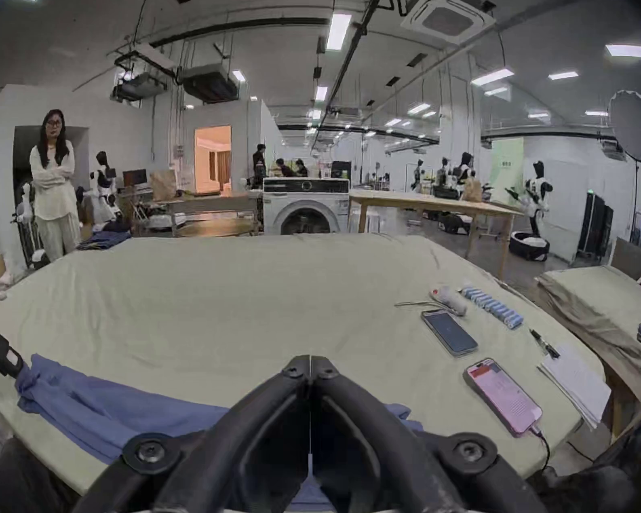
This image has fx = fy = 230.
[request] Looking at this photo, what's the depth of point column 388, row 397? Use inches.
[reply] I'd say 11.4 inches.
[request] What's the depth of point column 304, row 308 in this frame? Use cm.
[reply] Depth: 51.4 centimetres.
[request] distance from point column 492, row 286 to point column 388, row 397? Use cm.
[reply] Somewhere around 60.4 centimetres.
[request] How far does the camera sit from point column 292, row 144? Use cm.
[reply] Point column 292, row 144 sits about 746.6 centimetres away.
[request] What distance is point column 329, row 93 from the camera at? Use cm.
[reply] The depth is 641.9 centimetres.
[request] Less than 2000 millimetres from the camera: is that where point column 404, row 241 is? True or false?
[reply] True
